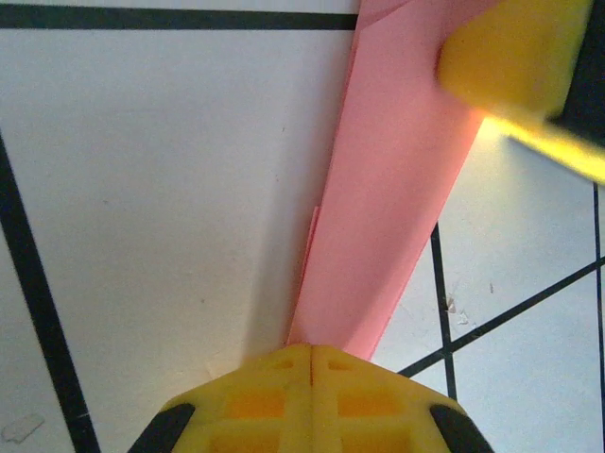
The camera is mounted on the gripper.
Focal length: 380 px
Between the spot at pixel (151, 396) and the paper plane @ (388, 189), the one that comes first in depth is the spot at pixel (151, 396).
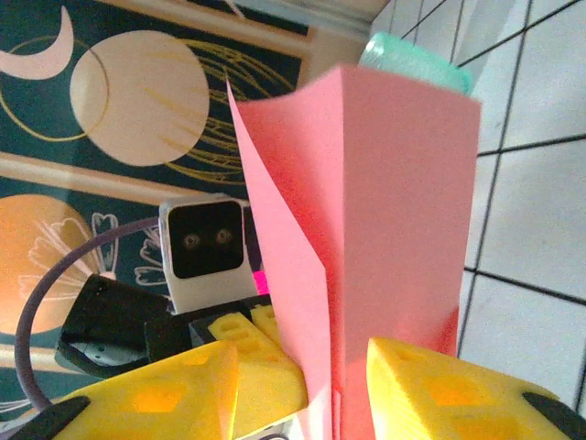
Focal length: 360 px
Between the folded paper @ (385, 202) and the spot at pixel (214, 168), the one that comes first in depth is the folded paper @ (385, 202).
